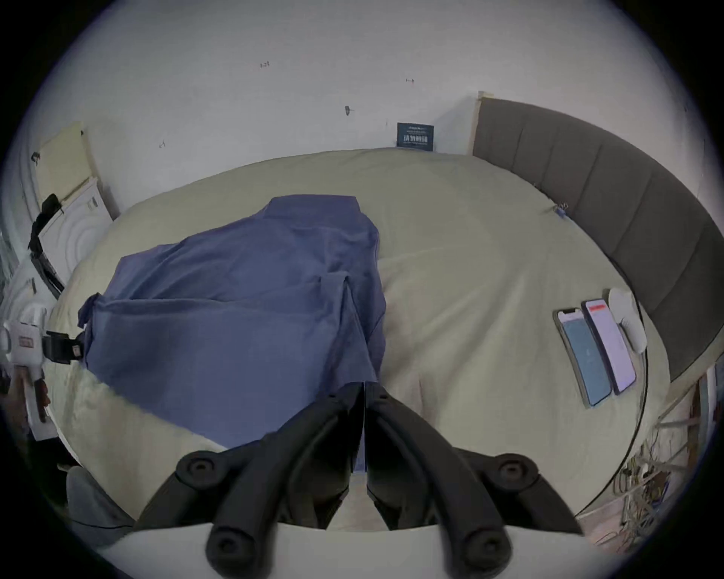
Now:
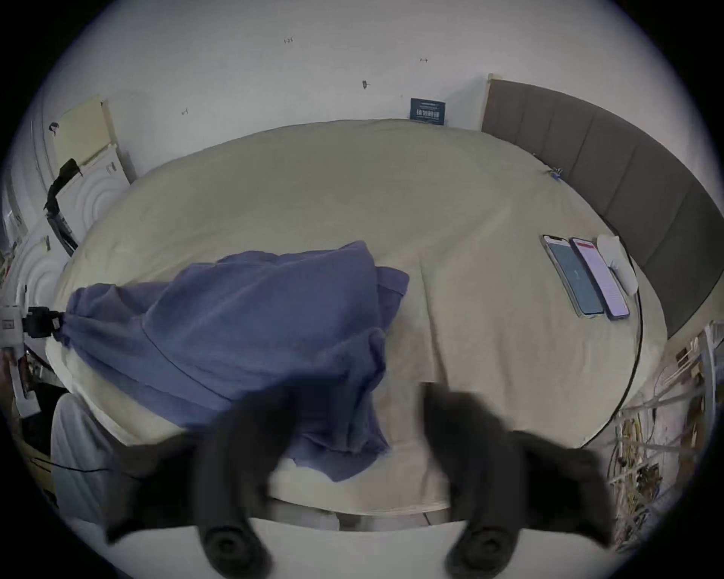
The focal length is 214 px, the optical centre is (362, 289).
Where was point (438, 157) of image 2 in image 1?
[435, 206]
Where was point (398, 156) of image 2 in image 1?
[389, 210]
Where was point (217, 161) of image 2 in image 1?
[192, 209]
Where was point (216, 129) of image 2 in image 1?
[195, 164]
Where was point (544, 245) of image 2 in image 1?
[558, 325]
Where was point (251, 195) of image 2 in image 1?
[221, 277]
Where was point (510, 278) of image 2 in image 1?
[521, 392]
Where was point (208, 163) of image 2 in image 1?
[183, 212]
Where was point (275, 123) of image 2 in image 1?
[255, 157]
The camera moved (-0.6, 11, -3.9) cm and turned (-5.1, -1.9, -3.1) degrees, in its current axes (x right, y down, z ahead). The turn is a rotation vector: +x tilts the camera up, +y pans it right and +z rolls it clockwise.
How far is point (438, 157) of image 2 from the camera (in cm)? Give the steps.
Match in image 1: (435, 206)
Lens distortion: too large to triangulate
Depth by eye ≈ 39.9 cm
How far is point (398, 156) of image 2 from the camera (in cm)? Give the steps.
Match in image 1: (389, 210)
Lens distortion: too large to triangulate
Depth by eye ≈ 39.6 cm
